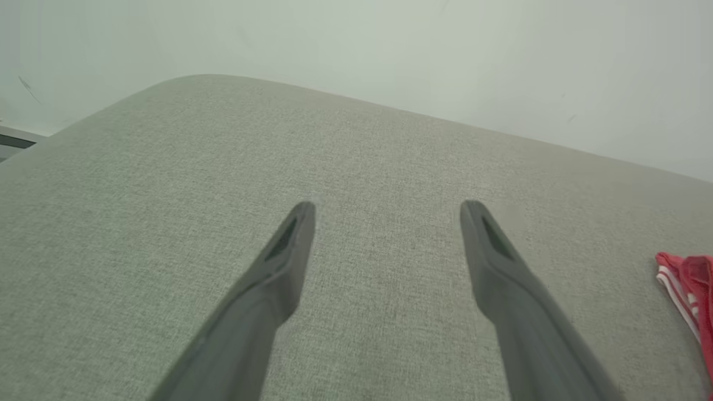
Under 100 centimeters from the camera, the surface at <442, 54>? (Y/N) Y
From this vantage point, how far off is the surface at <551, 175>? The camera is 36.3 centimeters from the surface at <551, 175>.
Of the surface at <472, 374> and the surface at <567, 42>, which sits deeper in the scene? The surface at <567, 42> is more distant.
